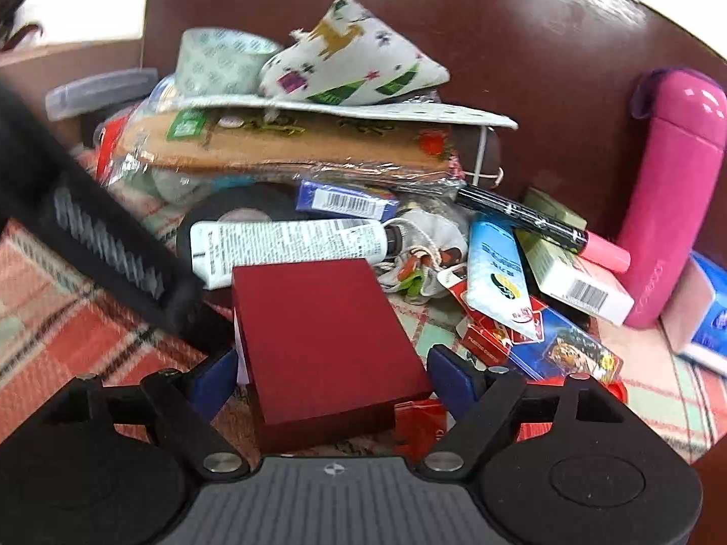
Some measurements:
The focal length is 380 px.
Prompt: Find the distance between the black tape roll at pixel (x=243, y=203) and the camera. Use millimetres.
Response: Its depth is about 221 millimetres.

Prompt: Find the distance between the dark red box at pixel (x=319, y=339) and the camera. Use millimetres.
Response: Its depth is about 129 millimetres.

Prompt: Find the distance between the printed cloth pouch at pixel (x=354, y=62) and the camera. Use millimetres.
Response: Its depth is about 209 millimetres.

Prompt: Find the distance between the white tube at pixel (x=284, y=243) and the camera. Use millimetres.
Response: Its depth is about 190 millimetres.

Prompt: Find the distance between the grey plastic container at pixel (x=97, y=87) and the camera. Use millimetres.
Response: Its depth is about 297 millimetres.

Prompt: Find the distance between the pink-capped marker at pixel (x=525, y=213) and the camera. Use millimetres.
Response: Its depth is about 219 millimetres.

